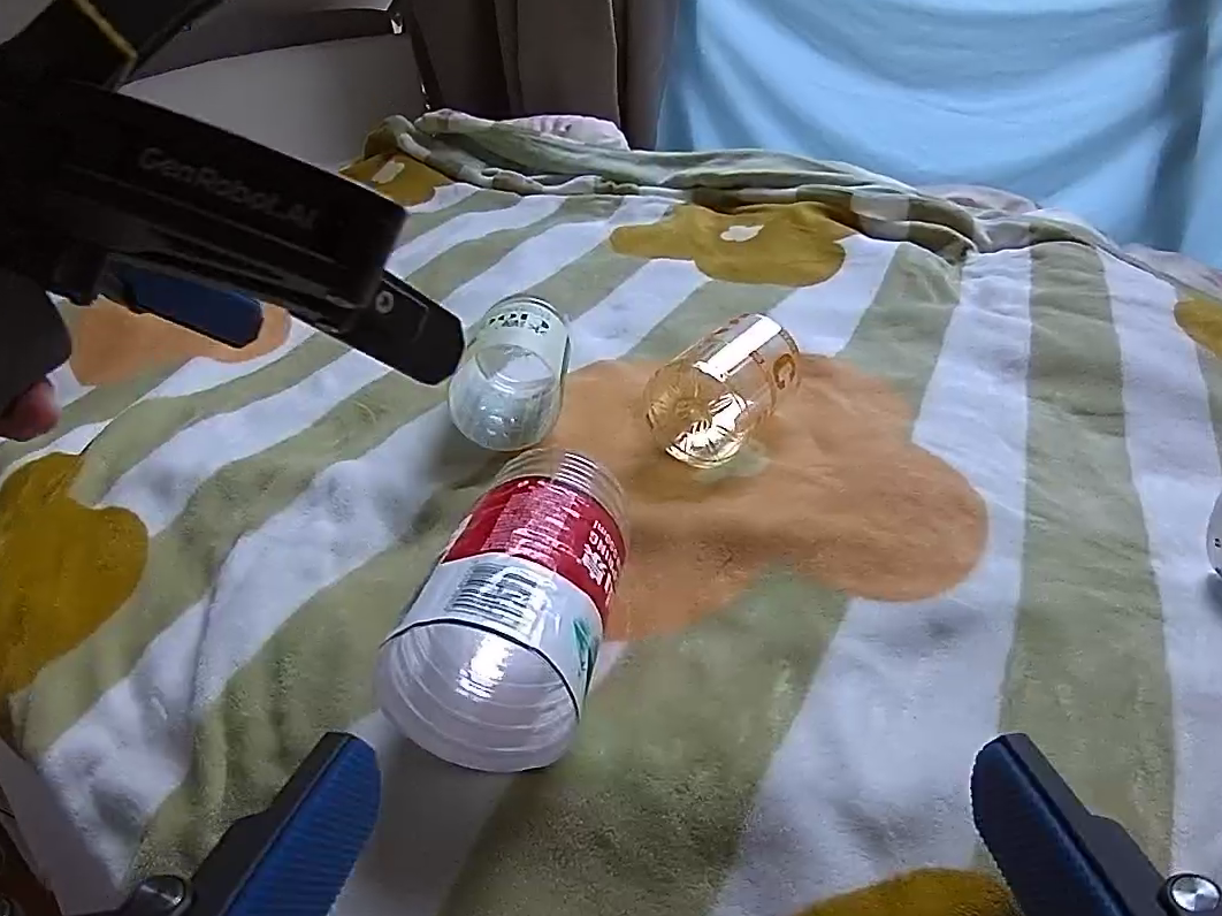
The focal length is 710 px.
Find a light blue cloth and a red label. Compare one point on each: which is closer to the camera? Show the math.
Light blue cloth: pixel (922, 39), depth: about 85.7 cm
Red label: pixel (544, 521), depth: about 21.9 cm
Depths: 21.9 < 85.7
Closer: red label
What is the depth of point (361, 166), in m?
0.80
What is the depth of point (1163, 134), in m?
0.79
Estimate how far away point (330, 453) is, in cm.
34.1
